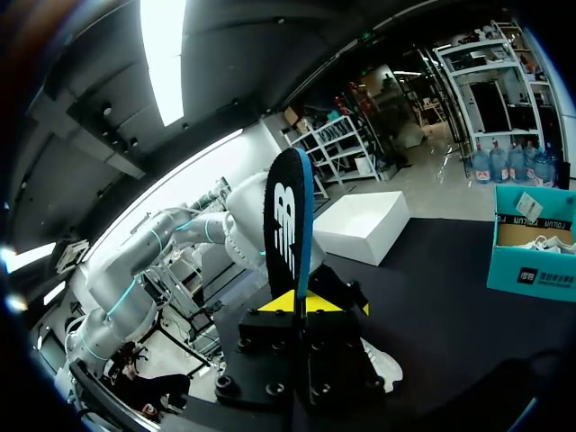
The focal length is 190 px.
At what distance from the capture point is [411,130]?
4.057 meters

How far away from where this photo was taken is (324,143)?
13.043ft

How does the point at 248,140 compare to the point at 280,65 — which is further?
the point at 248,140

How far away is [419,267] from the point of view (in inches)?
20.50

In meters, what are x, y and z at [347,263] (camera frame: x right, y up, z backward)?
(0.196, -0.173, -0.757)

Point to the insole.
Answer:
(286,216)

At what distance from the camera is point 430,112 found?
4.346 metres

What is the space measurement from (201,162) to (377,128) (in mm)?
4203

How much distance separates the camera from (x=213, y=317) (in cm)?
90.1

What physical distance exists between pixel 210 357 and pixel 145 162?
457.0 cm

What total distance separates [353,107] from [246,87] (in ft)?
8.917

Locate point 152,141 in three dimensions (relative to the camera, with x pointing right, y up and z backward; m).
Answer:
(-3.438, 1.854, -3.087)

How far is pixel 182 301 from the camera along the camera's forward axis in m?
1.663

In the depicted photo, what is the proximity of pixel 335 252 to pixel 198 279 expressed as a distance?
164.36 inches

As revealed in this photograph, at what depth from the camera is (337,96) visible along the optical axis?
2851 mm

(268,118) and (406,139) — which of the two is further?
(268,118)

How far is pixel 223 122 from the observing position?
4.233 metres

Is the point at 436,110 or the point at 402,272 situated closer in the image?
the point at 402,272
